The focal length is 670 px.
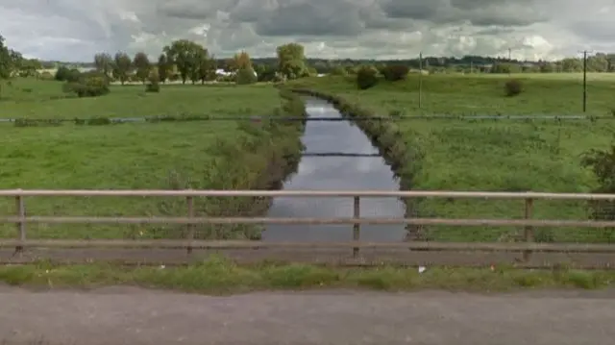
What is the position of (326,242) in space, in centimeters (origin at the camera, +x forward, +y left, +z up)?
(905, -25, -95)

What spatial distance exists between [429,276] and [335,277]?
1.14 metres

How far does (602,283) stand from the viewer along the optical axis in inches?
319

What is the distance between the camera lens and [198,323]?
6777 mm

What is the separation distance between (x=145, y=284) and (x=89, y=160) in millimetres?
20879

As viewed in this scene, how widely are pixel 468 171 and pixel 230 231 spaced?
14.5m

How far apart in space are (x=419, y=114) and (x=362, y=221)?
4802 centimetres

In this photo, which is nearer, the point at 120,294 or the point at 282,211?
the point at 120,294

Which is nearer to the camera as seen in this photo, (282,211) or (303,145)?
(282,211)

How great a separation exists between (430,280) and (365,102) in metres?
67.5

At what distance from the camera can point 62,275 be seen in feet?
26.8

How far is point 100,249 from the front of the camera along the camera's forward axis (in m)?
9.33

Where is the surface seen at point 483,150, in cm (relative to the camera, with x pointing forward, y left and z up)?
(3259, -859, 108)

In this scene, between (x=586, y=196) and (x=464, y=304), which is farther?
(x=586, y=196)

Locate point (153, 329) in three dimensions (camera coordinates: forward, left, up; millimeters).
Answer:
(6609, 1523, -1547)

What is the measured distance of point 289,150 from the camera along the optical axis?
36344 mm

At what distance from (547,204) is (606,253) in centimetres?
766

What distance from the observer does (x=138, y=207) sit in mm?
16844

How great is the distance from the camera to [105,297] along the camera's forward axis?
7570 millimetres

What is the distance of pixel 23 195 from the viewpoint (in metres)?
8.91

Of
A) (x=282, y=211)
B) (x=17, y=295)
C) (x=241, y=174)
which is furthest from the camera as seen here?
(x=241, y=174)

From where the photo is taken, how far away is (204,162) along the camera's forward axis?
26.5 m

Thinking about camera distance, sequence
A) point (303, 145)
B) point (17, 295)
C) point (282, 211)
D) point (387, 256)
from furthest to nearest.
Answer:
point (303, 145) > point (282, 211) > point (387, 256) > point (17, 295)
